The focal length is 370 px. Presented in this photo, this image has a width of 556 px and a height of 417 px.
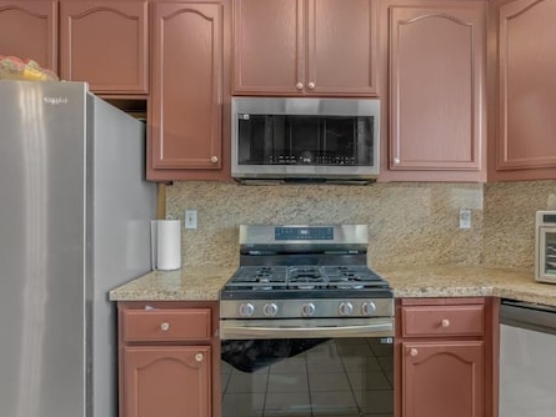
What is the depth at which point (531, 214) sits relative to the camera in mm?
2114

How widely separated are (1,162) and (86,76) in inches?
29.4

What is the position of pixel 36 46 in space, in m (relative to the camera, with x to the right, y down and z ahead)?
(-1.22, -0.83, 2.02)

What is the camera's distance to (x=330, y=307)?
161 cm

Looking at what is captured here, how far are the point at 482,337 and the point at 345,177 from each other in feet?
3.34

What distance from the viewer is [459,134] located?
1.98 meters

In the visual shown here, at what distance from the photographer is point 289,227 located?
224cm

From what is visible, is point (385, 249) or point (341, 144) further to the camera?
point (385, 249)

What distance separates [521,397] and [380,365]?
2.04 ft

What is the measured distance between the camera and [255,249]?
223cm

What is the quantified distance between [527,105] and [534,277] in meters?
0.88

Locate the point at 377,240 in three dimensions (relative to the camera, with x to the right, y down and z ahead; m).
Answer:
(0.64, 0.20, 2.31)

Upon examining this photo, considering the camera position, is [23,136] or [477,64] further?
[477,64]

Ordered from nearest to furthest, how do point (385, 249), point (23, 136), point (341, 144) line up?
point (23, 136)
point (341, 144)
point (385, 249)

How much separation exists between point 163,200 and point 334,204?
105 cm

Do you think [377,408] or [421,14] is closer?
[377,408]

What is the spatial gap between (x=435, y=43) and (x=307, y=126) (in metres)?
0.85

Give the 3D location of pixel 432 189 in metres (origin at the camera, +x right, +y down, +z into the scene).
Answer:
(1.00, -0.12, 2.32)

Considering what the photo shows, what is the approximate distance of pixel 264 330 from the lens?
5.28ft

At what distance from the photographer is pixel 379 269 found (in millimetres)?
2223

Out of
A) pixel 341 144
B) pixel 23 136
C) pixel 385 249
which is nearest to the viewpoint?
pixel 23 136

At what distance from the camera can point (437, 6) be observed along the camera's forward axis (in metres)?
1.96

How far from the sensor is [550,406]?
1463 millimetres
